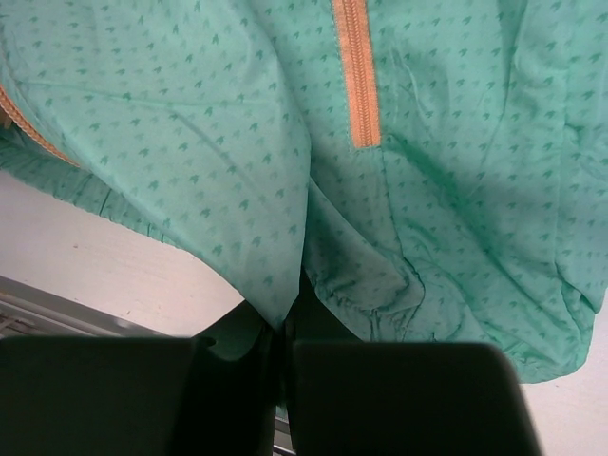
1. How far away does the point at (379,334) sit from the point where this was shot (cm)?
Looks like 15.1 cm.
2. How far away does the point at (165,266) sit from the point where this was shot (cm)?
Looks like 19.0 cm.
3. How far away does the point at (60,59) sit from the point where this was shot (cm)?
Looks like 12.1 cm.
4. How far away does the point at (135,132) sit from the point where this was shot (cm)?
Looks like 11.8 cm.
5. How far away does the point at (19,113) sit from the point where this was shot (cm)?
Looks like 13.1 cm.
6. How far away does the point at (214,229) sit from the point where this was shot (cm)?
Looks like 11.1 cm.
